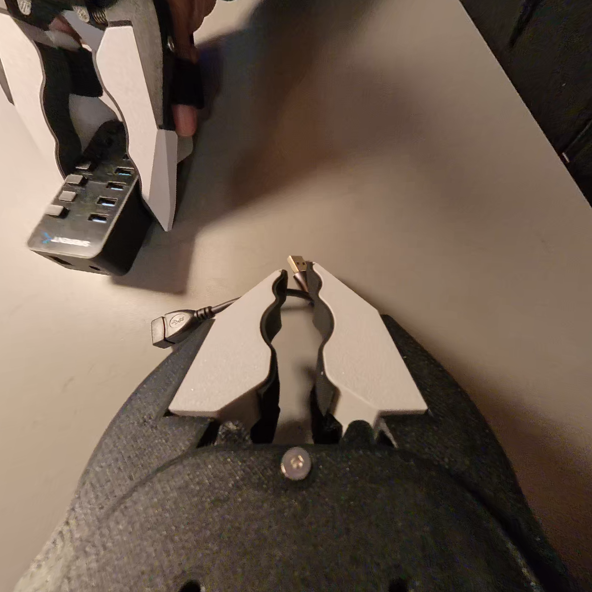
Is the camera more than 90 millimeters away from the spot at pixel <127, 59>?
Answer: Yes
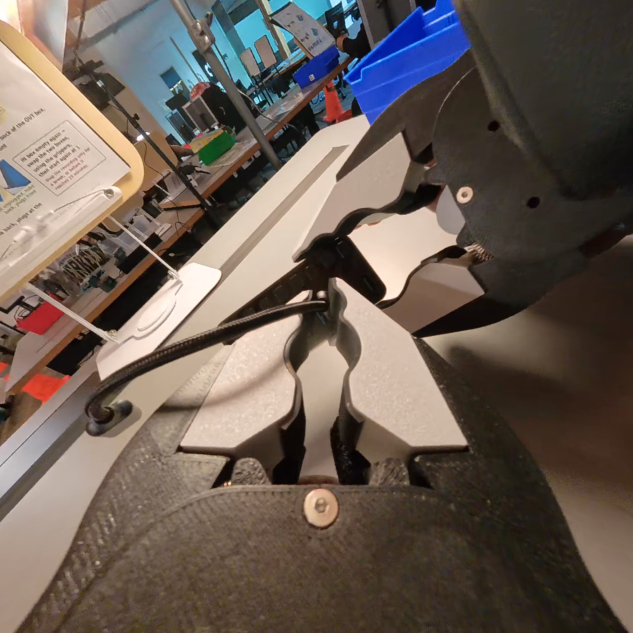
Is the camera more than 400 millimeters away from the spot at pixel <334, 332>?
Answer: No
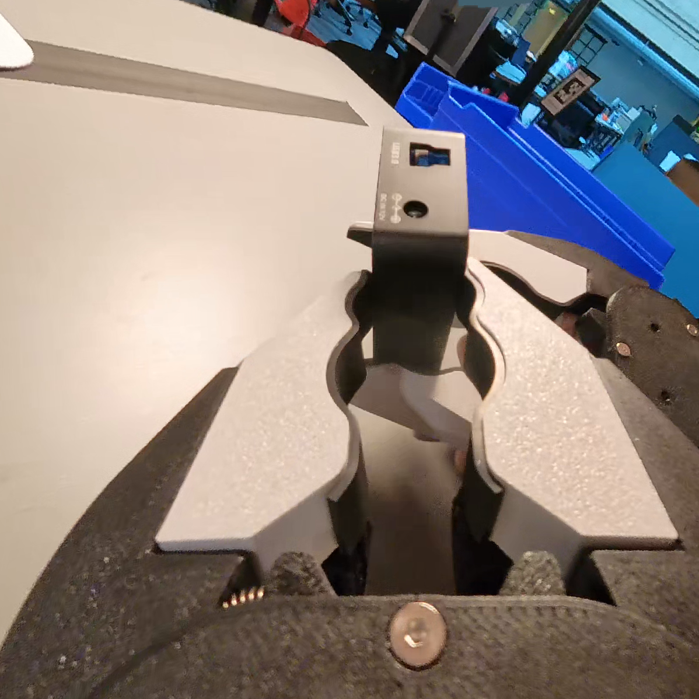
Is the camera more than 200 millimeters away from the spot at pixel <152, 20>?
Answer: Yes
